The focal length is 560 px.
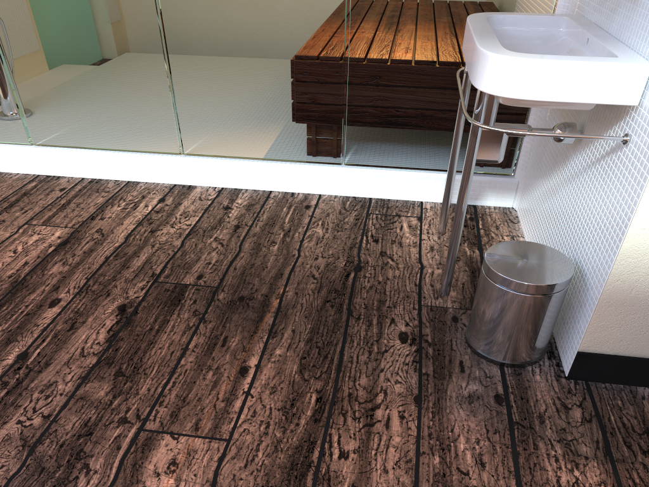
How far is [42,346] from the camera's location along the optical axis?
1548 millimetres

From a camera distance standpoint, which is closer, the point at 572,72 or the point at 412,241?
the point at 572,72

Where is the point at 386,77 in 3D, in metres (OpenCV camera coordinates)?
(0.23, -0.70, 2.08)

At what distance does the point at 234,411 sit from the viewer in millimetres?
1364

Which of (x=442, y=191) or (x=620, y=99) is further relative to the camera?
(x=442, y=191)

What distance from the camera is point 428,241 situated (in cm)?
205

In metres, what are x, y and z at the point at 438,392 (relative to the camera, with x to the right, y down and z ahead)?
(0.29, 0.32, 1.42)

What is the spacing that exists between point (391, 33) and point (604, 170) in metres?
0.99

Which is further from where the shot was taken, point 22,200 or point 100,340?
point 22,200

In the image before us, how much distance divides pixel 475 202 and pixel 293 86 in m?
0.86

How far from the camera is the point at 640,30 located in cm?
123

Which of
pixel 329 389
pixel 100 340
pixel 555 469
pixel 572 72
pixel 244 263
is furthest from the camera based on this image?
pixel 244 263

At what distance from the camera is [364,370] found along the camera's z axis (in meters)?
1.48

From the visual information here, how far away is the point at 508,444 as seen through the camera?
1.29 metres

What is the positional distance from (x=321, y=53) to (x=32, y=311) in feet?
4.32

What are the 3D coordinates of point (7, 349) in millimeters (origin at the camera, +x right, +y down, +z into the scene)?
(-868, 227, 1537)

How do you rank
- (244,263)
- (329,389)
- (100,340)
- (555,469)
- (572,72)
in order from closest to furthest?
(572,72)
(555,469)
(329,389)
(100,340)
(244,263)

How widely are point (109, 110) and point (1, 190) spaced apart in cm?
59

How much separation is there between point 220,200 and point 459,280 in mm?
1052

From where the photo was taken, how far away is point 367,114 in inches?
85.6

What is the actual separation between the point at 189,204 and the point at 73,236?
1.51ft

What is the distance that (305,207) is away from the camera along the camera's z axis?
2277 mm

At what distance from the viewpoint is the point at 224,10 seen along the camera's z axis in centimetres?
203
